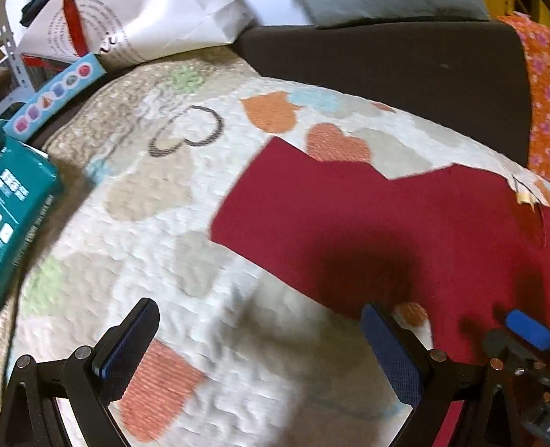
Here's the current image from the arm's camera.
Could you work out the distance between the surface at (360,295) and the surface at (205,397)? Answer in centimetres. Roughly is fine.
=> Looks like 15 centimetres.
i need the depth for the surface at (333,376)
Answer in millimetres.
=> Close to 161 millimetres.
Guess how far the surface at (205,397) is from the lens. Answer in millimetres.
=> The depth is 141 millimetres.
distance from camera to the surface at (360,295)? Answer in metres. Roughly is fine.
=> Around 0.19 metres.
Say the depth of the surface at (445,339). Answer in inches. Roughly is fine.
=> It's about 7 inches away.
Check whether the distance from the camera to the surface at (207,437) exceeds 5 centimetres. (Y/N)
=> Y
